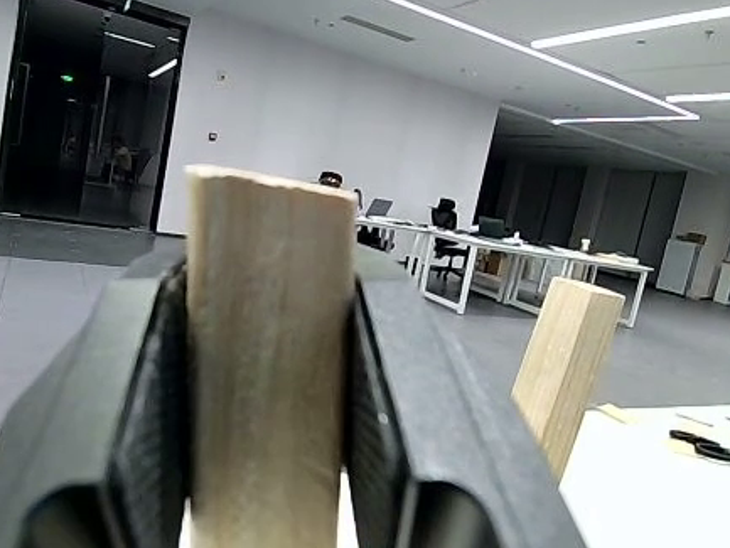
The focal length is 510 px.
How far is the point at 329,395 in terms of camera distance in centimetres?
7.5

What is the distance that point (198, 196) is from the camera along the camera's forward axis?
0.067 metres

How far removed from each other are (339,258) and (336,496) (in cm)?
3.7

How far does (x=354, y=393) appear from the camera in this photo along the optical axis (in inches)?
2.87

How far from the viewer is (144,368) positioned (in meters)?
0.060

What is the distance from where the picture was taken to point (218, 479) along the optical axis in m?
0.075

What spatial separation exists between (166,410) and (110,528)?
0.047ft

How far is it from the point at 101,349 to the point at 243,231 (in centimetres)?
2.3

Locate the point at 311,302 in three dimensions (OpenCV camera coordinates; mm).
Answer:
(-8, 4, 72)

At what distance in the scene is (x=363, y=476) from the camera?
0.229 ft

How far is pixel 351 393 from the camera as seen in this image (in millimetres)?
75

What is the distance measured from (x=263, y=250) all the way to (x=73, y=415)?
3.1cm

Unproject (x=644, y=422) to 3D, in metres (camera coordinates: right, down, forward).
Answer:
(0.419, 0.222, 0.855)

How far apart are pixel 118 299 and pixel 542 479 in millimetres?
57

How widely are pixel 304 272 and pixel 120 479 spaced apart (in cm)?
3.4

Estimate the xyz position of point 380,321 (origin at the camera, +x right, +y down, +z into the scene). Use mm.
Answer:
(2, 6, 69)

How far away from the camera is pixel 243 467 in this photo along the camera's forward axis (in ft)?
0.244

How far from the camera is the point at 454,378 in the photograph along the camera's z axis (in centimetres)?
6.6
